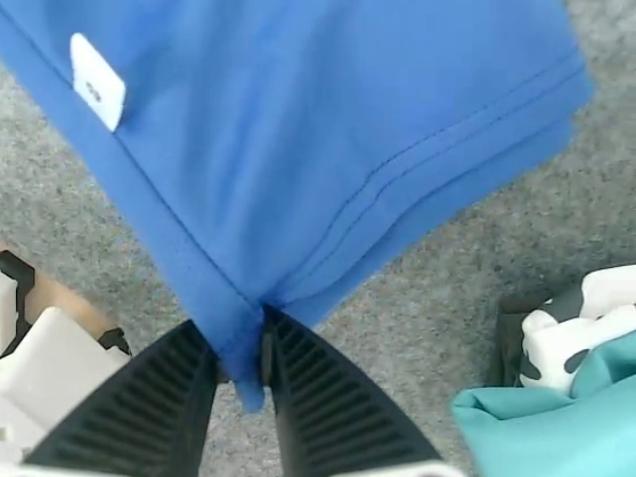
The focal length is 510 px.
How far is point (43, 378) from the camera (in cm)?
16.1
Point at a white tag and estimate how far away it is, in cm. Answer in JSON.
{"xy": [97, 81], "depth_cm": 14.1}
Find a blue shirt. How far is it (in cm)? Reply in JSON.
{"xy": [282, 118], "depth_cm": 15.2}
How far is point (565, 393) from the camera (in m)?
0.175
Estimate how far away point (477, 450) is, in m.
0.185
